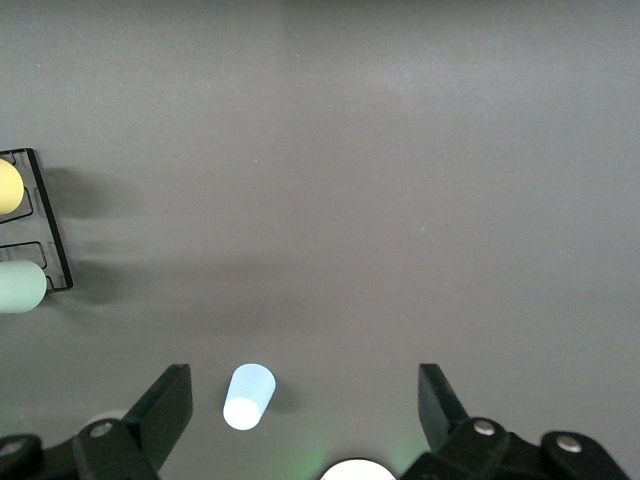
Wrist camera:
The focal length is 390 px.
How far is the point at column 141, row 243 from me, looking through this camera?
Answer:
Approximately 24.2 in
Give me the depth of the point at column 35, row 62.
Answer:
Approximately 21.7 in
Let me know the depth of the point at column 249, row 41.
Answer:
Approximately 20.9 in
